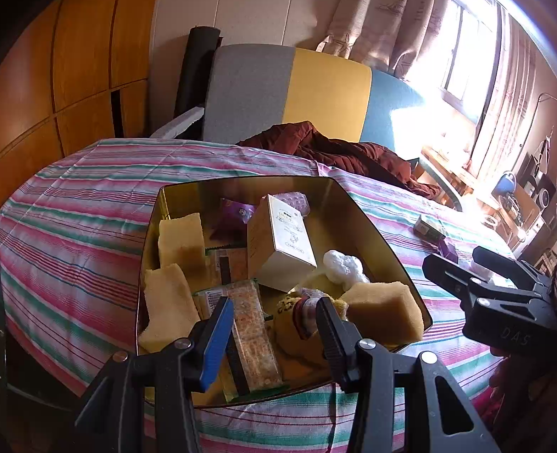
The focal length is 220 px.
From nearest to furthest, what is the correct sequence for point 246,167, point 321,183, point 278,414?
1. point 278,414
2. point 321,183
3. point 246,167

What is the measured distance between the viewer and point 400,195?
19.67 inches

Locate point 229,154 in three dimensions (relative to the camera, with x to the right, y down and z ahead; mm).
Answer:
(-114, -168, 483)

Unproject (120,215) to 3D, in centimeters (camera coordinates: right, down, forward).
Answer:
(-26.4, -2.4, 29.4)

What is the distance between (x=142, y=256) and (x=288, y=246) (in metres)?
0.145

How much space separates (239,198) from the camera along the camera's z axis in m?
0.334

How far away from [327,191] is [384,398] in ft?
1.127

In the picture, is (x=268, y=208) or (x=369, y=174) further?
(x=369, y=174)

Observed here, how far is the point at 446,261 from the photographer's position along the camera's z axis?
0.363ft

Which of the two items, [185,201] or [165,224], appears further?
[185,201]

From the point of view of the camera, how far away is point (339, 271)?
23.0 centimetres

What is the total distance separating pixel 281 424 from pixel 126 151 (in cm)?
65.9

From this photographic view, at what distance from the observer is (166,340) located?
0.134 m

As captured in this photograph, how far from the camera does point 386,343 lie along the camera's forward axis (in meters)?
0.154

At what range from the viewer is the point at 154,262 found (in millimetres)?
208

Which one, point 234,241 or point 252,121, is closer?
point 234,241

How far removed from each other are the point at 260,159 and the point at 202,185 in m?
0.210

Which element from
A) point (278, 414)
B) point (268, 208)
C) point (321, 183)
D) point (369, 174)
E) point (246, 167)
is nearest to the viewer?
point (278, 414)

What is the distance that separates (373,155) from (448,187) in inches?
18.72

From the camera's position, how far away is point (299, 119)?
3.044 ft

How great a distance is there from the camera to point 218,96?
0.879 m

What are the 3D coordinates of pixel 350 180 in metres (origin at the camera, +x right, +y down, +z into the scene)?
(0.168, -0.110, 0.486)

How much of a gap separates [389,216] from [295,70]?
818 millimetres
